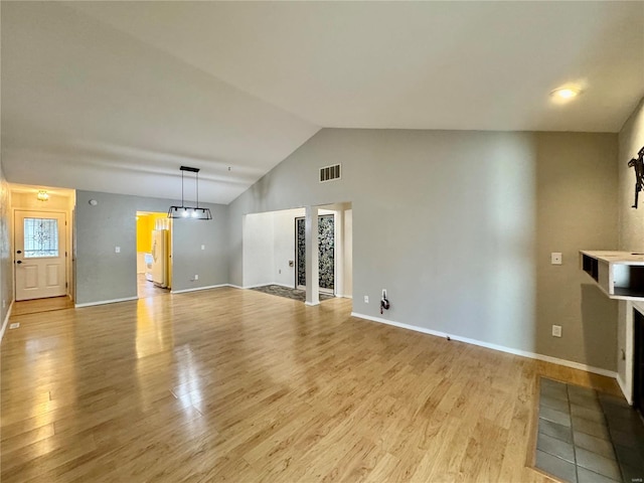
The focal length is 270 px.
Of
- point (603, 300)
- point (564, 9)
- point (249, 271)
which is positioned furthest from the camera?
point (249, 271)

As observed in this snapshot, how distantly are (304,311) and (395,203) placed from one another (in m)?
2.72

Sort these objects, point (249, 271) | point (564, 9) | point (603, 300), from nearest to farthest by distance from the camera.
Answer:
point (564, 9)
point (603, 300)
point (249, 271)

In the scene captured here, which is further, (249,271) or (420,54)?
(249,271)

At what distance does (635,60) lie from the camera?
1.70 m

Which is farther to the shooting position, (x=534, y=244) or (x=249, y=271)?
(x=249, y=271)

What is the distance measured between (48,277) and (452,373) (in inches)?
362

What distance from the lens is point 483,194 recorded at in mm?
3543

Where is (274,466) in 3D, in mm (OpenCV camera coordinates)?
(-304, 1429, 1709)

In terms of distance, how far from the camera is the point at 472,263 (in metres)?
3.65

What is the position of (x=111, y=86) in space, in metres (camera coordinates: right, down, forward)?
(-2.49, -1.84, 3.18)

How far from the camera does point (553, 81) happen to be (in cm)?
204

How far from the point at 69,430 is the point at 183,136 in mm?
4030

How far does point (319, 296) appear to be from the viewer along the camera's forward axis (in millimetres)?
6719

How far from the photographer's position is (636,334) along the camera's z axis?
7.72ft

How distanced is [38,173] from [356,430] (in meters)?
6.67

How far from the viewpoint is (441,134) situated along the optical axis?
3867mm

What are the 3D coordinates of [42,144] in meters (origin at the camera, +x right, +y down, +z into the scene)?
(-4.23, -1.47, 4.08)

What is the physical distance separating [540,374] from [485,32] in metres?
3.24

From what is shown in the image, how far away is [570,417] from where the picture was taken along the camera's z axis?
220 cm

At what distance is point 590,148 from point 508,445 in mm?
3098

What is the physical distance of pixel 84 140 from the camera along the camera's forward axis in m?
4.13

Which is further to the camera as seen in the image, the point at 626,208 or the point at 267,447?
the point at 626,208
